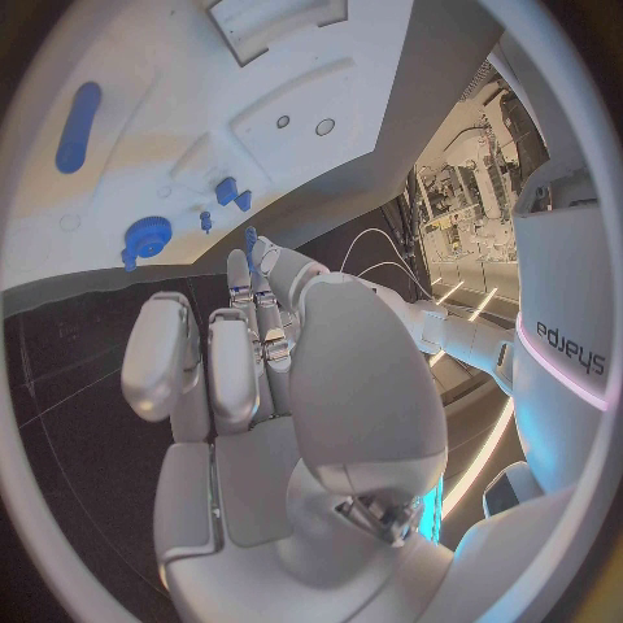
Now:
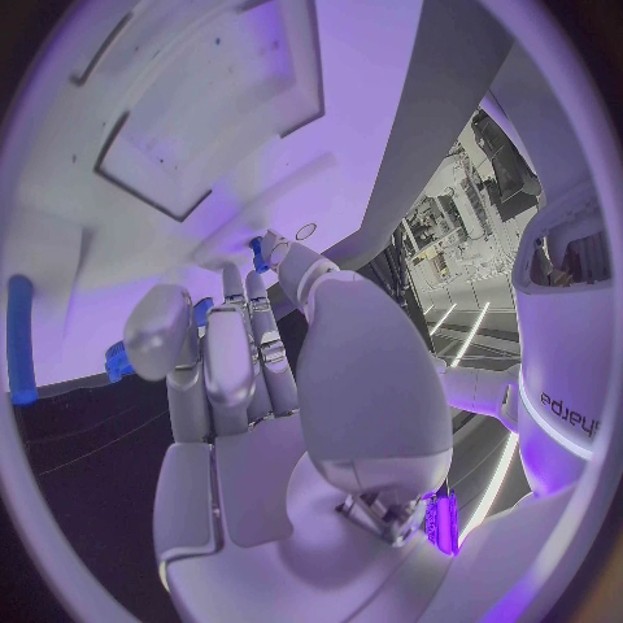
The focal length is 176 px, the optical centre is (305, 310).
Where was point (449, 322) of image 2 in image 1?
[455, 298]
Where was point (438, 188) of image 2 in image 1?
[459, 158]
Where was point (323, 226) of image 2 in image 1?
[341, 129]
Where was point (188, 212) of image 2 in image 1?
[247, 60]
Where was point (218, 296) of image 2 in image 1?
[242, 181]
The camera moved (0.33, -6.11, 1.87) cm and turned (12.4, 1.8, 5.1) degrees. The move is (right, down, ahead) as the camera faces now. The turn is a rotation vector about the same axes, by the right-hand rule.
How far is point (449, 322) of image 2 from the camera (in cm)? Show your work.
Same point in image 1: (455, 298)
Lens distortion: too large to triangulate
Depth ≈ 347.5 cm
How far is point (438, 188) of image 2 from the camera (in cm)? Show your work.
Same point in image 1: (459, 158)
Lens distortion: too large to triangulate
Depth ≈ 175.6 cm
